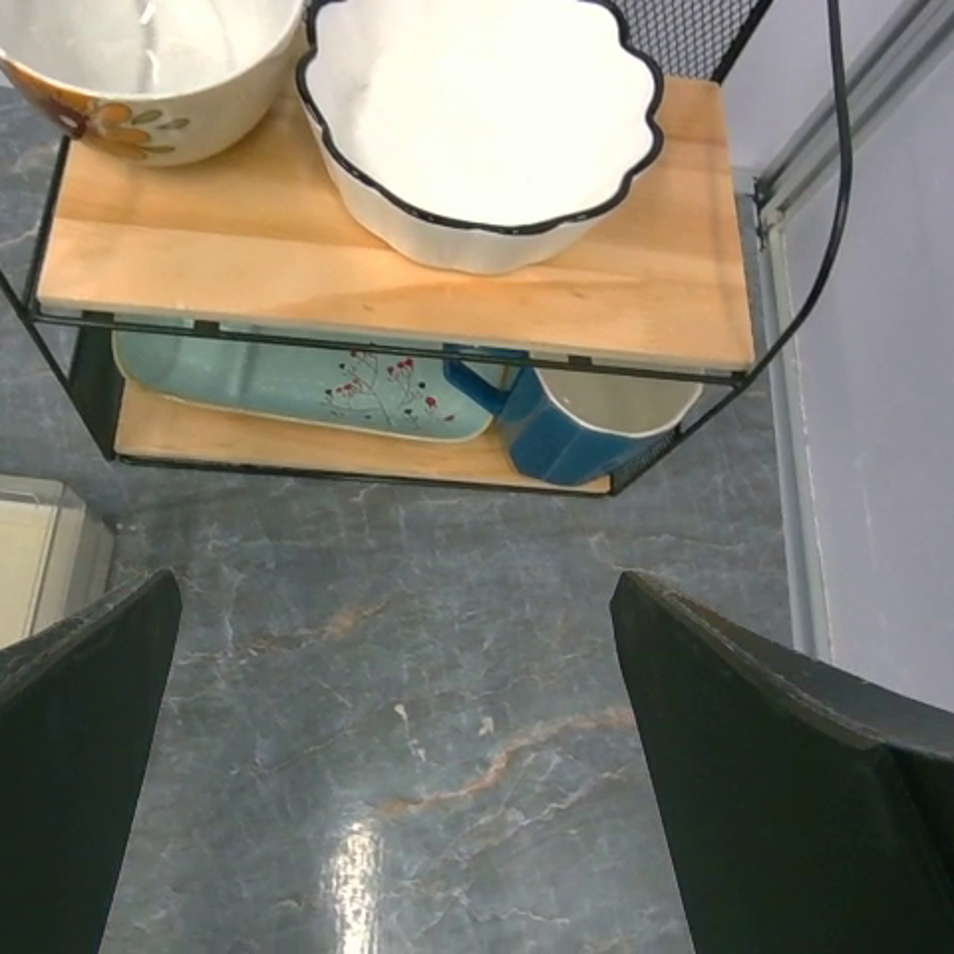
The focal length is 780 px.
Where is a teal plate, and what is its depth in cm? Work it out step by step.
Location: (356, 388)
Edges: (115, 353), (477, 406)
Apparent span = √((477 − 115)² + (406 − 353)²) = 366 px
Actual span ≈ 20.1 cm
Depth = focal length × actual span ÷ apparent span = 780 × 20.1 ÷ 366 = 42.8 cm
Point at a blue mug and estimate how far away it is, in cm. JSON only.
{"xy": [573, 426], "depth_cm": 34.9}
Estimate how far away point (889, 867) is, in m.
0.066
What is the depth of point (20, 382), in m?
0.451
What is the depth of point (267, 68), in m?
0.266
